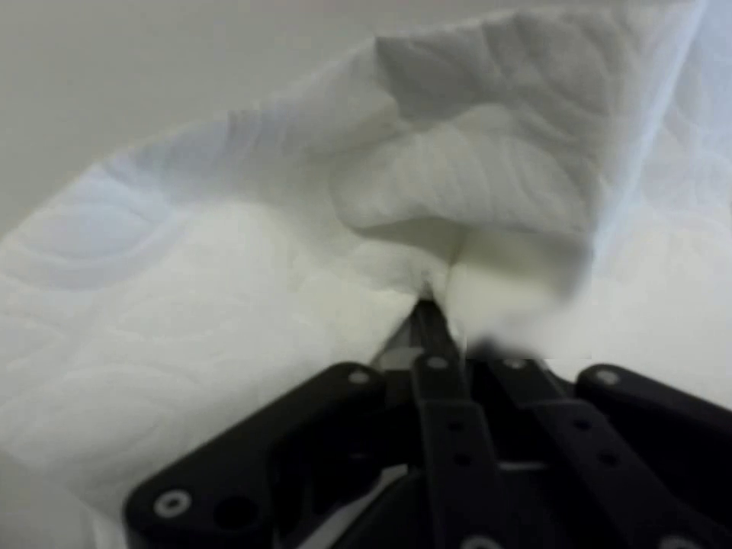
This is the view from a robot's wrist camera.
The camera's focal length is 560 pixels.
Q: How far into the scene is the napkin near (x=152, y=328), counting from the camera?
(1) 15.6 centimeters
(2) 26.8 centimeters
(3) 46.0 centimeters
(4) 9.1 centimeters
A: 1
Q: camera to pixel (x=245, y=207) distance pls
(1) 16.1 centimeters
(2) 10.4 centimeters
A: 1
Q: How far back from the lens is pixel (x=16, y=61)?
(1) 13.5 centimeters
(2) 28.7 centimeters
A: 1
